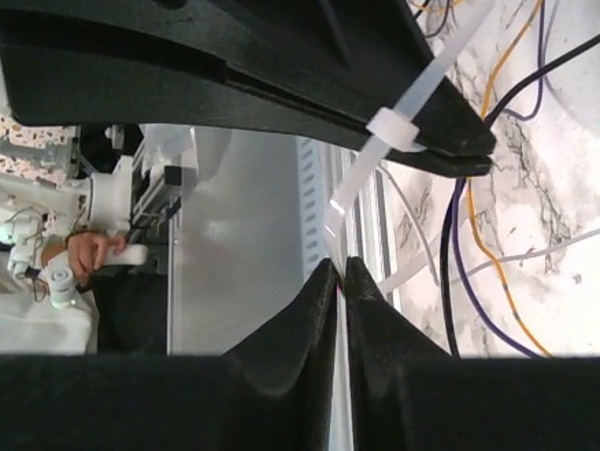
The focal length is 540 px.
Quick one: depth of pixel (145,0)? Approx. 12.5 cm
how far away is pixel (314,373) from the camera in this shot Approx. 7.3 cm
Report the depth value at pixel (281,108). Approx. 12.8 cm
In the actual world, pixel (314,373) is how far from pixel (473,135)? Approx. 6.6 cm
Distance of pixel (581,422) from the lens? Approx. 3.0 cm
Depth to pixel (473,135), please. Approx. 11.2 cm
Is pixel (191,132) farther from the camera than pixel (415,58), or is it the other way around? Pixel (191,132)
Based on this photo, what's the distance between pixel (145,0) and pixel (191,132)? Approx. 62.6 cm
